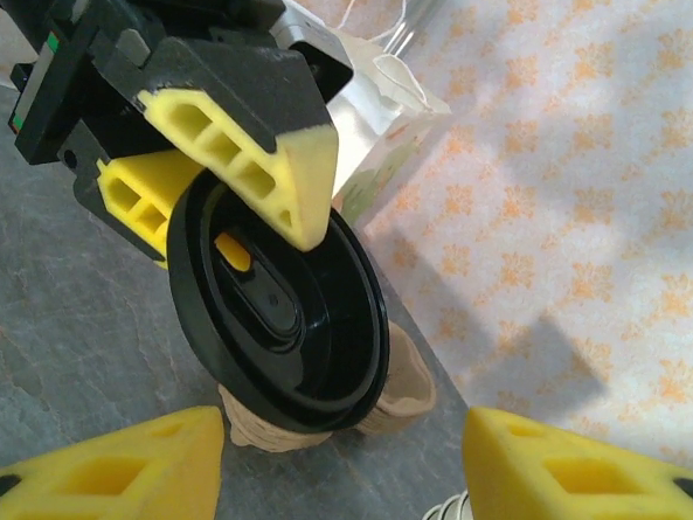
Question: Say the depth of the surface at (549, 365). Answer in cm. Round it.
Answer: Close to 59 centimeters.

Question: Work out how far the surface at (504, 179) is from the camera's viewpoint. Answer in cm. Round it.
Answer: Close to 65 centimeters.

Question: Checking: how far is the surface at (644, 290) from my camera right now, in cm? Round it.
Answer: Estimated at 52 centimeters.

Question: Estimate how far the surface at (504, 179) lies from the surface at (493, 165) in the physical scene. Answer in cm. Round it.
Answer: I get 3 centimeters.

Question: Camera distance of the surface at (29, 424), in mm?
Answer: 292 millimeters, roughly.

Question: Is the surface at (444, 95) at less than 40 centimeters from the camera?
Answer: No

